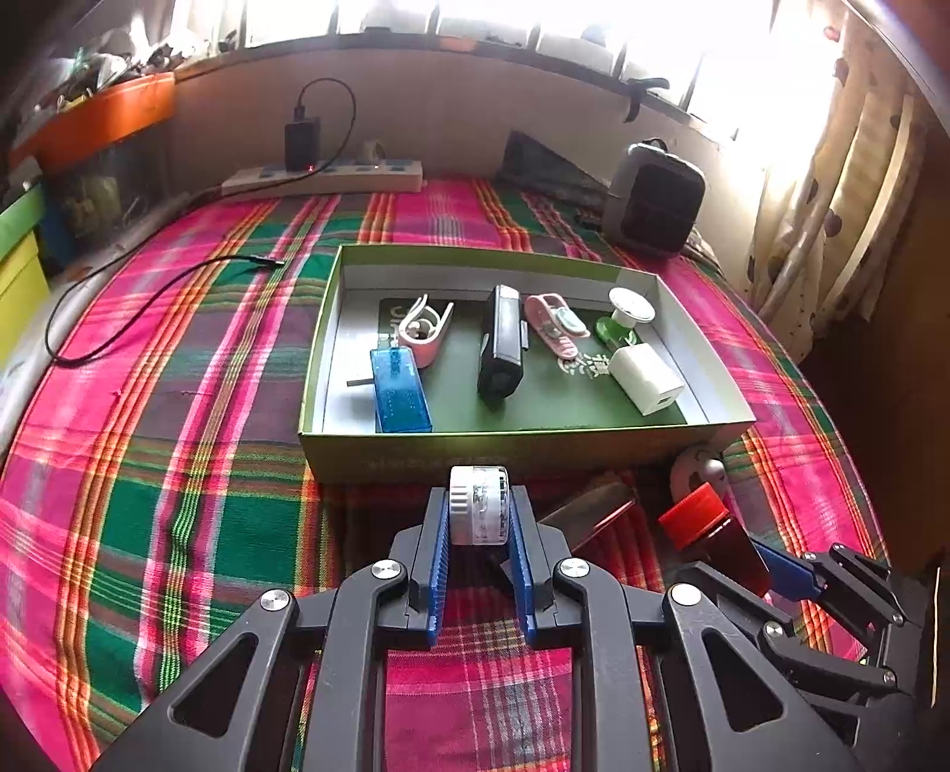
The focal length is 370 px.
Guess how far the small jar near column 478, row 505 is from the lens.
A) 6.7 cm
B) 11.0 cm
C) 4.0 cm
B

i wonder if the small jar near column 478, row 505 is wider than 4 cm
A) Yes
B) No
B

